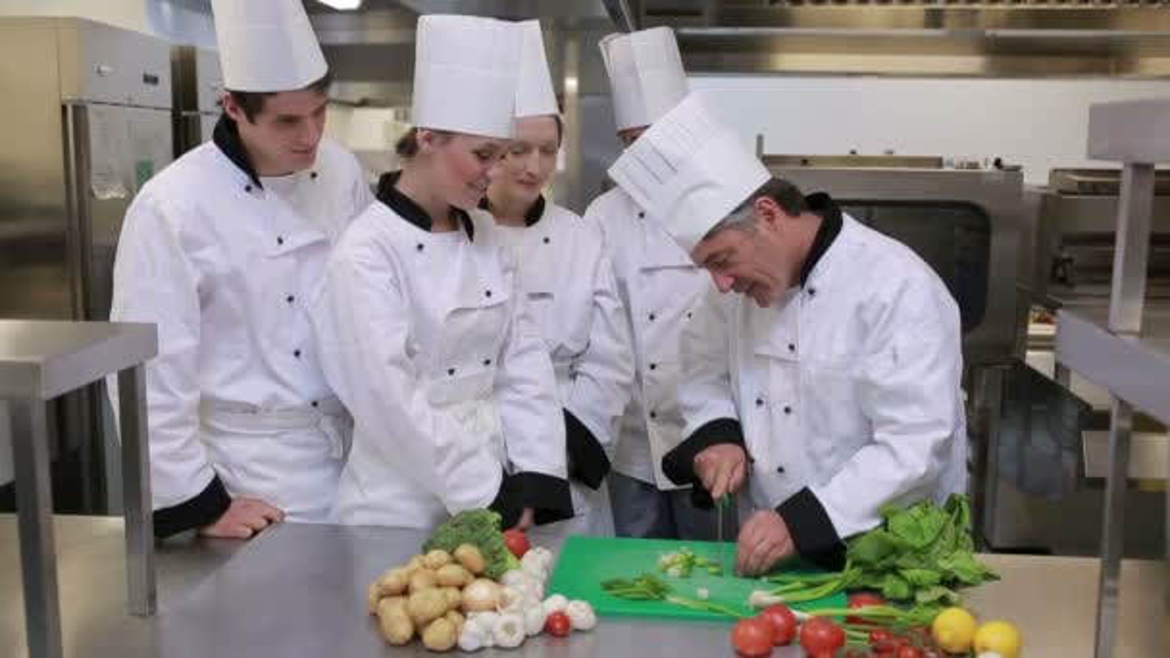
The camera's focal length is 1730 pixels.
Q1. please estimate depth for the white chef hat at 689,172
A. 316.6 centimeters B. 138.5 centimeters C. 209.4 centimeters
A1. A

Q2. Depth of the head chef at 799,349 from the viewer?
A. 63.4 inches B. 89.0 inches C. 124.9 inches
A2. C

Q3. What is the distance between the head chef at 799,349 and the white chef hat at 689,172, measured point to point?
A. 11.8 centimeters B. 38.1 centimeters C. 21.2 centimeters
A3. B

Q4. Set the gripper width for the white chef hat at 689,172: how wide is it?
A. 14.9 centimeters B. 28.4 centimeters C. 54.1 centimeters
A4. B

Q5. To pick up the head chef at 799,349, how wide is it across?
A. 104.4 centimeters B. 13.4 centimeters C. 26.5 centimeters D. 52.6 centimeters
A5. D

